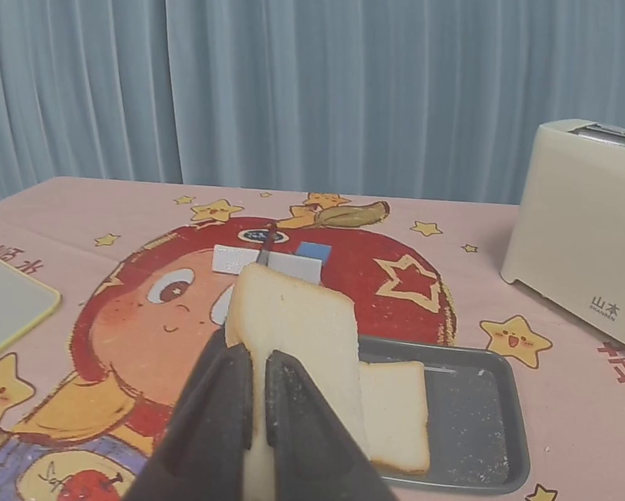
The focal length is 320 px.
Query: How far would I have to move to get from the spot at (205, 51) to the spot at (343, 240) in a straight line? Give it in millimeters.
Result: 886 millimetres
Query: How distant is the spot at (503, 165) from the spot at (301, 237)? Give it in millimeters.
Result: 826 millimetres
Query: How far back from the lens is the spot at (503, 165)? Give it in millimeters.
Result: 924 millimetres
